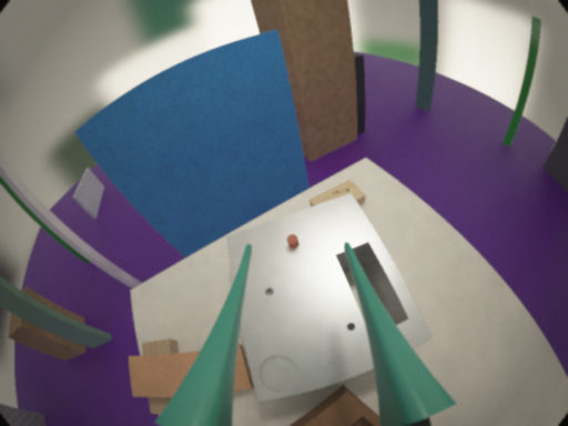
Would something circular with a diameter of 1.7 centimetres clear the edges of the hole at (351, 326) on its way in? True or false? false
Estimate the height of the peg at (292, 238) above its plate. approximately 1.2 centimetres
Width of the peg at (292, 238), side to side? approximately 1.3 centimetres
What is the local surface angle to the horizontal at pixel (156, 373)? approximately 11°
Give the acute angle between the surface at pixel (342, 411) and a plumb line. approximately 90°
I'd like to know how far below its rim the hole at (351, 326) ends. approximately 1.7 centimetres
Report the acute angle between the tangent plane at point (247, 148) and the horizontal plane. approximately 90°
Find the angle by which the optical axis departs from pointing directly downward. approximately 40°
